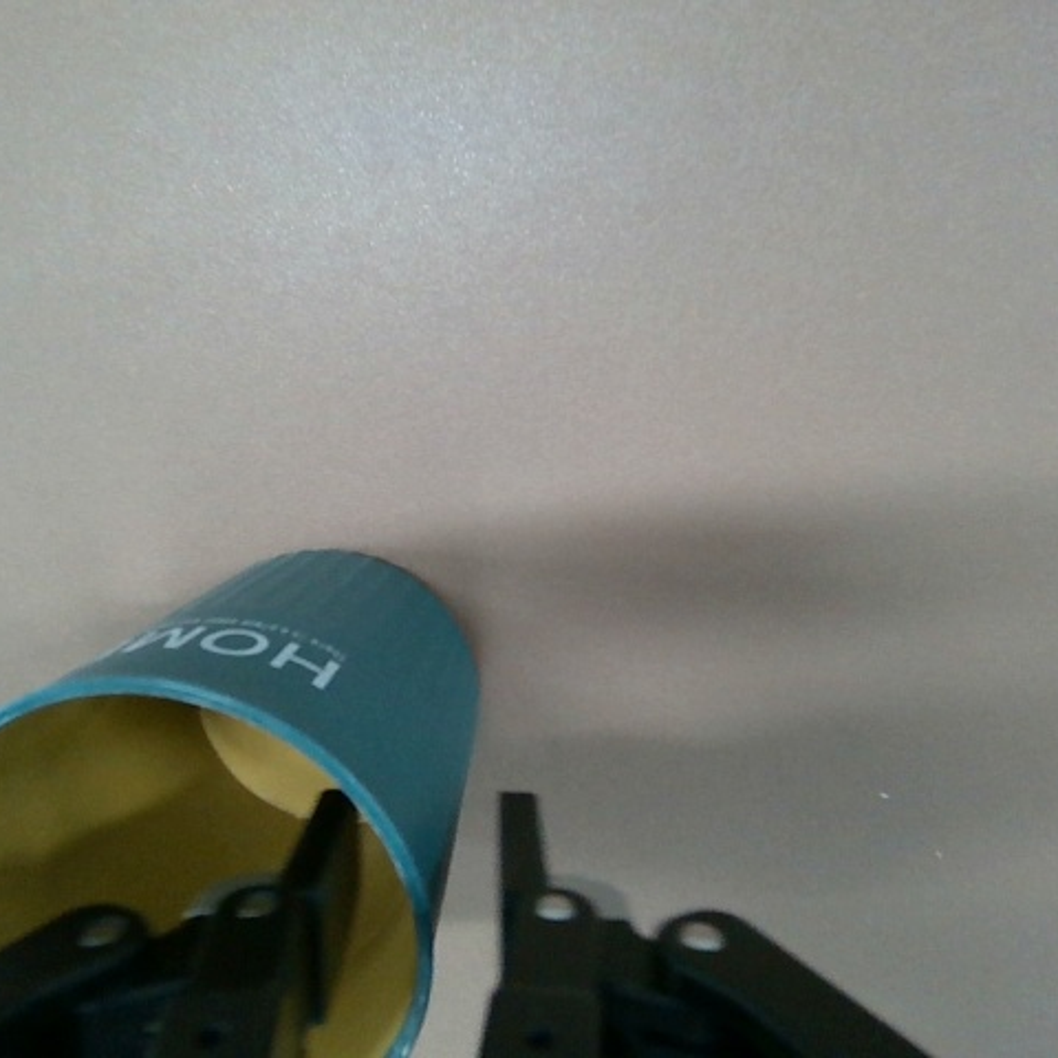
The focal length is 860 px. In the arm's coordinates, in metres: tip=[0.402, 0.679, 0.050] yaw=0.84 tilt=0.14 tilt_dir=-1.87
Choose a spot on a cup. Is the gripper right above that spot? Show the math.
Cup: pixel (219, 816)
Spot straight below the gripper: (432, 842)
Gap right in the image ≈ -0.059 m
Gap up in the image ≈ -0.015 m (measured in the arm's xy plane; from this camera angle, the point appears above the landing spot)
Image right, in the arm's axes = (cos(yaw), sin(yaw)) = (cos(0.84), sin(0.84)) = (0.667, 0.745)
Image up, in the arm's axes = (-sin(yaw), cos(yaw)) = (-0.745, 0.667)
Move = gap right × image right + gap up × image up = -0.059 × (0.667, 0.745) + (-0.015) × (-0.745, 0.667) = (-0.028, -0.054) m
New position = tip + move = (0.402, 0.679) + (-0.028, -0.054) = (0.374, 0.625) m
Length of the move = √((-0.028)² + (-0.054)²) = 0.061 m
Lined up (within 0.02 m)? 0.061 ≥ 0.02, so no
